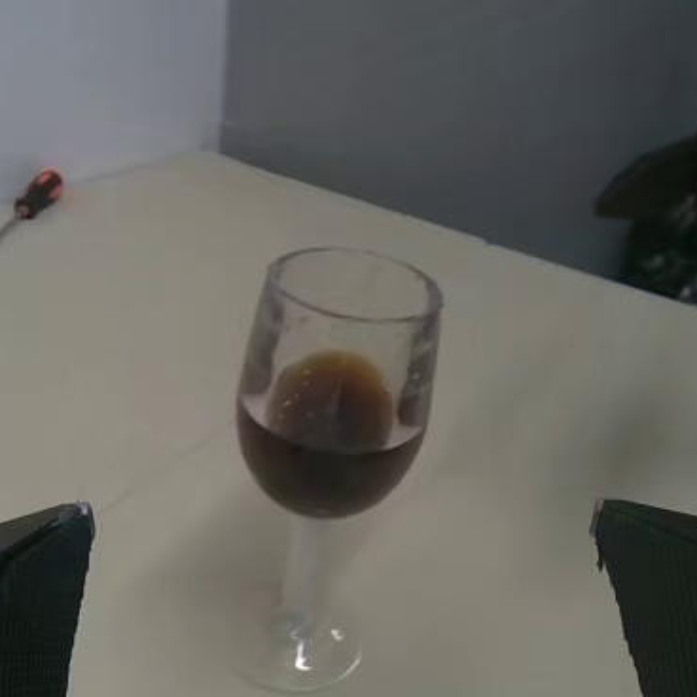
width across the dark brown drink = 58mm.
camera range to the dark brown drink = 252mm.
